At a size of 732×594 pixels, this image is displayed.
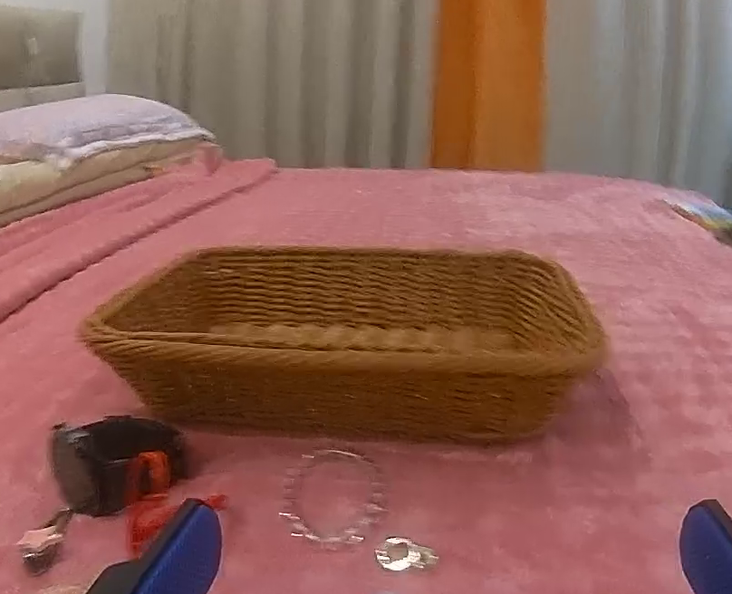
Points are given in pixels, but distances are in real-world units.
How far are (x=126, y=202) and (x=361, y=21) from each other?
4.331 feet

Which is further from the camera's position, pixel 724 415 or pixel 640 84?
pixel 640 84

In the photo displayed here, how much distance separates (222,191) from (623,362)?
917 mm

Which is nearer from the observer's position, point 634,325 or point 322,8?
point 634,325

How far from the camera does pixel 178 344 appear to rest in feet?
0.868

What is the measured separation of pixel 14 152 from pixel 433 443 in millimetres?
972

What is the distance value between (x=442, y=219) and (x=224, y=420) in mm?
595

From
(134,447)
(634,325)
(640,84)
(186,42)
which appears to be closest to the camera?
(134,447)

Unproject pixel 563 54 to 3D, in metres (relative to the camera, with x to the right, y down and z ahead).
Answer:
(0.702, -0.934, 1.875)

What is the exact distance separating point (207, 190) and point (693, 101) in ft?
5.874

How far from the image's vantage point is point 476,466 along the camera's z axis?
0.262m

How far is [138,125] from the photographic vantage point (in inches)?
47.40

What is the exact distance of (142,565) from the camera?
81 mm

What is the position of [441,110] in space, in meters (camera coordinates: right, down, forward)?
(0.263, -0.698, 1.995)

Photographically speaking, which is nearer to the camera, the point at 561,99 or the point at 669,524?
the point at 669,524

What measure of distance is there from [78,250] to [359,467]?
0.578 meters

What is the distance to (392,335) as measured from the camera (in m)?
0.400

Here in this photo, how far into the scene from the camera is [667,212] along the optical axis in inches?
38.33

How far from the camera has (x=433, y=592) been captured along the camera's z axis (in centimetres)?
18.8

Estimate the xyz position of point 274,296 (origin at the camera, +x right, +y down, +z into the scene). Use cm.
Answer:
(-7.1, -0.1, 43.4)

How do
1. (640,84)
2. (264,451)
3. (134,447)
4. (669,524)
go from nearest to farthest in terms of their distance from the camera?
(669,524) → (134,447) → (264,451) → (640,84)

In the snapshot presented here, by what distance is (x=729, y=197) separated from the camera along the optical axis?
1.881m

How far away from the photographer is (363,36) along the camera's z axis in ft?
6.352
